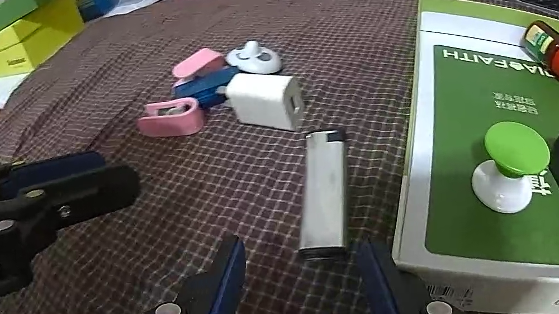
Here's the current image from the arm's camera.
Set the gripper width for the lighter: how wide is it? (Unit: centimetres) Return JSON.
=> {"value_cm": 2.1}
Say the depth of the box. (Unit: centimetres) Return JSON.
=> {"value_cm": 9.7}
What's the distance from my viewpoint to the bottle? (Unit: centimetres) Return JSON.
=> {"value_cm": 18.5}
